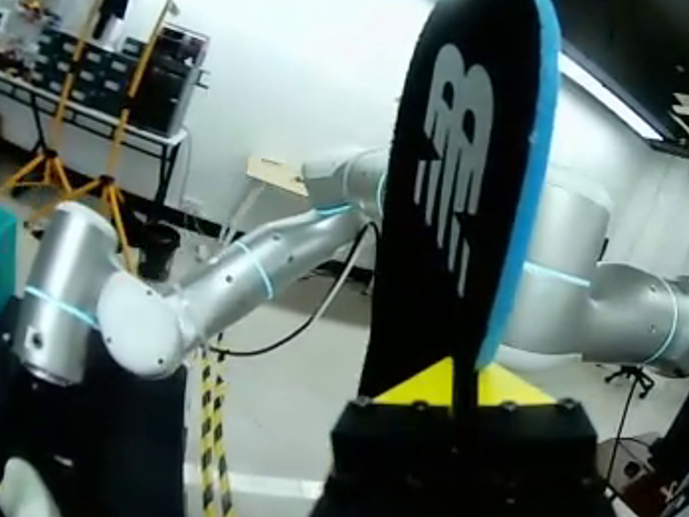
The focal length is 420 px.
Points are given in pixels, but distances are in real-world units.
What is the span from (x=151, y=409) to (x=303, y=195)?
2188 mm

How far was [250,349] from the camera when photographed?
7.249ft

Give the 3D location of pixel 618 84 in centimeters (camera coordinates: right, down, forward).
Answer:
(247.5, -161.9, 300.0)

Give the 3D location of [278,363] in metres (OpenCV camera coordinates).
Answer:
(-0.376, 0.561, 2.195)

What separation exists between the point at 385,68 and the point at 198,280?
9.679ft

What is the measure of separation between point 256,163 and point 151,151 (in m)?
0.924

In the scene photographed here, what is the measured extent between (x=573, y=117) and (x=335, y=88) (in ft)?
7.732

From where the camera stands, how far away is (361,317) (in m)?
3.069

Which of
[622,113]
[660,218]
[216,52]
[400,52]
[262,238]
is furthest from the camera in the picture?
[660,218]

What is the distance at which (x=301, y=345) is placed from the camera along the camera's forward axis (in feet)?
8.031

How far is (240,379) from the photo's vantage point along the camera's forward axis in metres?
1.947

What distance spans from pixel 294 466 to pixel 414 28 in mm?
3072

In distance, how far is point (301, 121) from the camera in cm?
306.3

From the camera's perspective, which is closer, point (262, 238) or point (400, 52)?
point (262, 238)

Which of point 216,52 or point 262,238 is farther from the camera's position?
point 216,52

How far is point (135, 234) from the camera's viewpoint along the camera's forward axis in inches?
103.12

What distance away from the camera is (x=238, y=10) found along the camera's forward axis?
8.631 ft

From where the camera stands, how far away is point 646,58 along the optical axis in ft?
9.722

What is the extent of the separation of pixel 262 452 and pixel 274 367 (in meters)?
0.623

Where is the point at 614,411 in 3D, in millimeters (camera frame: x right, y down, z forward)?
(2124, 1356, 2768)

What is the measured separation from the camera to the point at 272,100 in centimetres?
295.4

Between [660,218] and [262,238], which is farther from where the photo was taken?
[660,218]

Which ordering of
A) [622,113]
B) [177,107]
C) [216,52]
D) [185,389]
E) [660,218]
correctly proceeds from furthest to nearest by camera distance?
1. [660,218]
2. [622,113]
3. [216,52]
4. [177,107]
5. [185,389]
